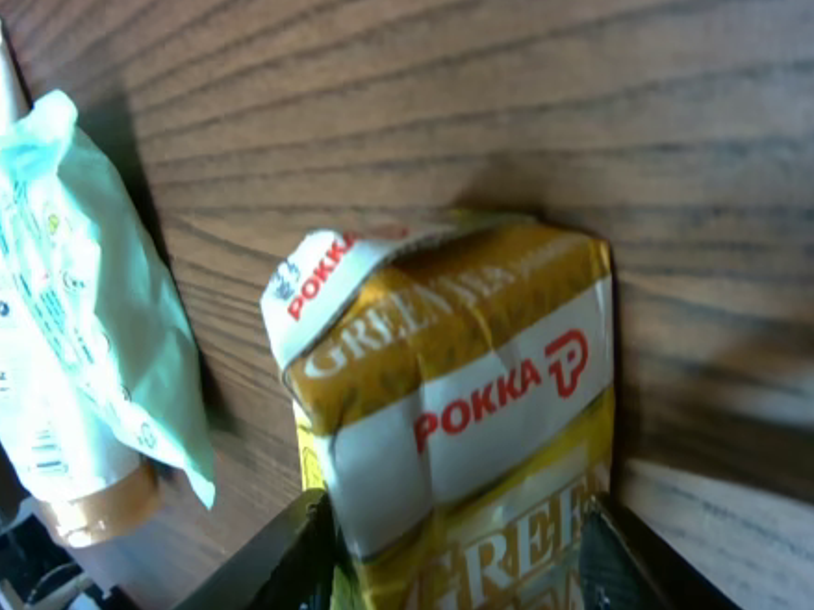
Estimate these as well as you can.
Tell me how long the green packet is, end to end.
approximately 137 millimetres
